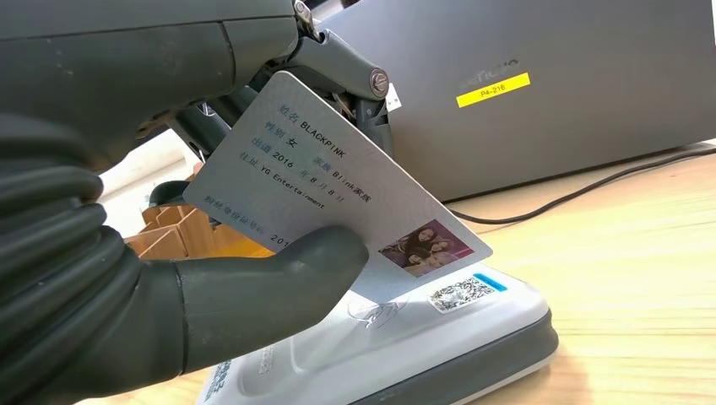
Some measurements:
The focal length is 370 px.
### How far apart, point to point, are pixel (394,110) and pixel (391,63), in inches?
2.0 inches.

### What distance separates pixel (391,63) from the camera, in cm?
40.4 centimetres.

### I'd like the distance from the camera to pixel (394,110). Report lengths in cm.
42.6 centimetres.

